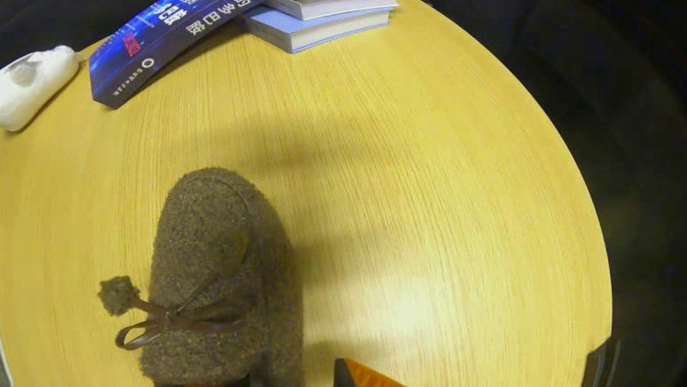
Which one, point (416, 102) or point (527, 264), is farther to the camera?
point (416, 102)

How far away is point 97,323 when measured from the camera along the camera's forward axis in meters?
0.153

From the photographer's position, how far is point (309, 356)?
155mm

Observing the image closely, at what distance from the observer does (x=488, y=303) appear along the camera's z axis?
0.172 metres

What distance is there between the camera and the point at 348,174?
20.7 cm

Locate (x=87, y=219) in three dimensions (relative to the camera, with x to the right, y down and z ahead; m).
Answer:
(-0.231, 0.014, 0.190)

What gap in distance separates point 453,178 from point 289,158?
0.403 ft

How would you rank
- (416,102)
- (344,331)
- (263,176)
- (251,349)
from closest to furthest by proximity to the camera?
(251,349), (344,331), (263,176), (416,102)

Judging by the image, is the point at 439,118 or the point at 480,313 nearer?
the point at 480,313

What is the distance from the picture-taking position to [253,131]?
22.2 centimetres

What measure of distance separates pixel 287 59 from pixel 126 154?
18.8 cm

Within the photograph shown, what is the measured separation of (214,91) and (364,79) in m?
0.139

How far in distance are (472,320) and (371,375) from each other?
0.096 meters

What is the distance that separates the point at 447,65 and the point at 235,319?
318 millimetres

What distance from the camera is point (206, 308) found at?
0.102m

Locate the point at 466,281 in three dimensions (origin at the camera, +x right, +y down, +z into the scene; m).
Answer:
(0.086, 0.063, 0.178)

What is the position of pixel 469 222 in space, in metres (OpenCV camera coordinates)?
(0.091, 0.019, 0.196)

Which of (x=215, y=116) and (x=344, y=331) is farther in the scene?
(x=215, y=116)

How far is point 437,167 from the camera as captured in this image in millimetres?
213

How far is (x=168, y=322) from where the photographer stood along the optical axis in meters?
0.095

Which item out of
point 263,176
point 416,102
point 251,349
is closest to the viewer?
point 251,349

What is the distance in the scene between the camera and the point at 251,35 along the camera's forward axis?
0.938 ft

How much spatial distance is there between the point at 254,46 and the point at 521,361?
1.359 ft
